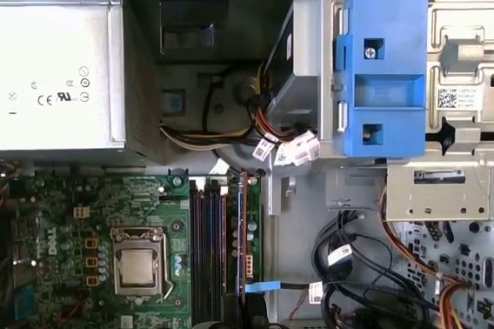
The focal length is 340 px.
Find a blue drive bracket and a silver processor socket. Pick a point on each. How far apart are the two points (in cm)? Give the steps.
Blue drive bracket: pixel (381, 78), depth ≈ 17.8 cm
Silver processor socket: pixel (138, 265), depth ≈ 33.0 cm
Gap in the image plane ≈ 20.1 cm
Depth gap = 33.0 − 17.8 = 15.2 cm
Straight-line distance = √(gap in the image plane² + depth gap²) = √(20.1² + 15.2²) = 25.2 cm
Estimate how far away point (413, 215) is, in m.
0.187
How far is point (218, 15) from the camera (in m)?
0.183
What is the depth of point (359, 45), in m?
0.172
